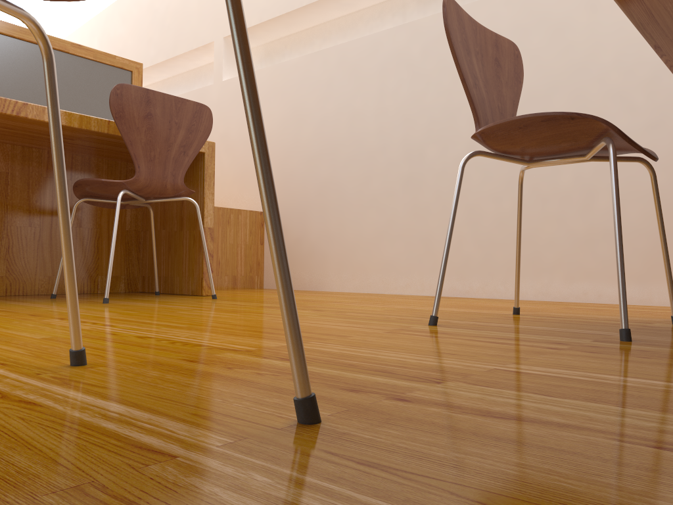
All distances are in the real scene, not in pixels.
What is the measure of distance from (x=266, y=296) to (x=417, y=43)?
1.28m

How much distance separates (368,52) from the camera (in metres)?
2.73

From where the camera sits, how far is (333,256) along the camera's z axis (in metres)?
2.84

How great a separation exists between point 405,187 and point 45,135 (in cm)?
143

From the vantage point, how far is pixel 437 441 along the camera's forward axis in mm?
383

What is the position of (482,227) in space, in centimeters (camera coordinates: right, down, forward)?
(58, -10, 233)

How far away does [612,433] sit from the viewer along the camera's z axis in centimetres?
41

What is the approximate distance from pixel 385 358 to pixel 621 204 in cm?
159

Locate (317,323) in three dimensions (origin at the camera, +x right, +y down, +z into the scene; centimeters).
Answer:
(-4, 15, 119)

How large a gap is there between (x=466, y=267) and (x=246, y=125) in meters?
1.58

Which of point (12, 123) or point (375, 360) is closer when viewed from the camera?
point (375, 360)

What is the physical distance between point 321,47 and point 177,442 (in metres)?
3.11

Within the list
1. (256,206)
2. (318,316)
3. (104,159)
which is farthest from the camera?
(256,206)

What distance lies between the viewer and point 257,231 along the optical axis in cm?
312

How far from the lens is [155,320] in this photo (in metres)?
1.22

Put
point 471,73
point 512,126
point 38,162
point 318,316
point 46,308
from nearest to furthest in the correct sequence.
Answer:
point 512,126 < point 471,73 < point 318,316 < point 46,308 < point 38,162

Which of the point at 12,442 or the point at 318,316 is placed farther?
the point at 318,316

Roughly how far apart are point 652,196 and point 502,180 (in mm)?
537

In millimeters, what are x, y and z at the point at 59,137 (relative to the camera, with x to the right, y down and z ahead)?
(-294, -122, 618)

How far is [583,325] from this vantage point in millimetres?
1202

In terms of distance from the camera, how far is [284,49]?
3.41m

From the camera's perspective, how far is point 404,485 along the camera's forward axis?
30 centimetres
